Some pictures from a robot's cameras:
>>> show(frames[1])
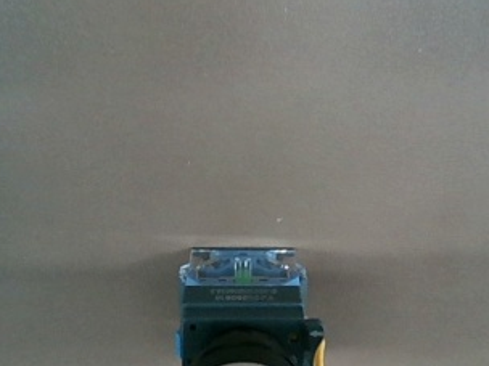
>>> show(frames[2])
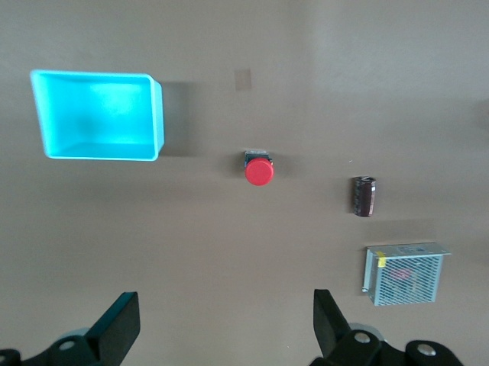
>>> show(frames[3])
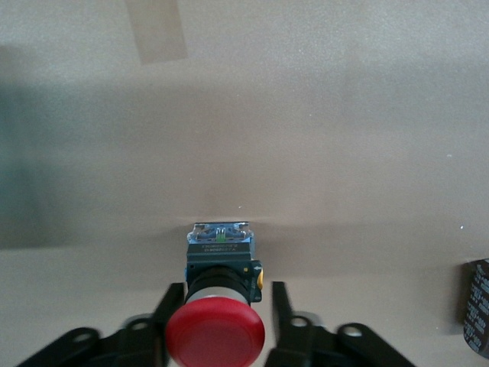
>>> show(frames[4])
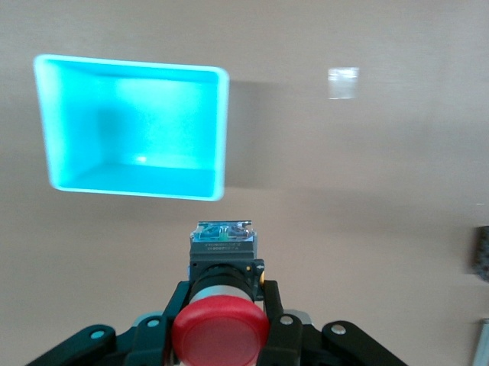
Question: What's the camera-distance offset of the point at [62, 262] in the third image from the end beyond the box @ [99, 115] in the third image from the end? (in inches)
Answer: 3.0 inches

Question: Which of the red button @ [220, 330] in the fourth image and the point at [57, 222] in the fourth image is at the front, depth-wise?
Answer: The red button @ [220, 330] in the fourth image

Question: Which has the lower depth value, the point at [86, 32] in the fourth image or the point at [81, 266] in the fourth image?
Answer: The point at [86, 32] in the fourth image

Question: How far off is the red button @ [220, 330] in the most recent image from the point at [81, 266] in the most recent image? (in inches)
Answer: 12.6 inches

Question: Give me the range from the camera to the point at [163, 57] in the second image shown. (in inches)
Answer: 16.9 inches

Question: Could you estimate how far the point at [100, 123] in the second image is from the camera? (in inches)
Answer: 18.0 inches

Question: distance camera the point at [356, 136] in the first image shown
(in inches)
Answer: 7.5 inches

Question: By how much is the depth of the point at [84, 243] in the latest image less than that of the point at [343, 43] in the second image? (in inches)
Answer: 3.0 inches

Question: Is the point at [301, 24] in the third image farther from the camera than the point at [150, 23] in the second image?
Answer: No

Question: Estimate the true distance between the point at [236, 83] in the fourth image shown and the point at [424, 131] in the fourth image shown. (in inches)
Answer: 8.0 inches

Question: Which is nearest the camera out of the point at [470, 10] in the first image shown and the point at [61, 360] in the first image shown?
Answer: The point at [470, 10] in the first image shown

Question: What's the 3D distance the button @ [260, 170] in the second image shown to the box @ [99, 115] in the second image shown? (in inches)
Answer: 10.4 inches

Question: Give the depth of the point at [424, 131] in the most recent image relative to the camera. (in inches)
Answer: 12.3 inches

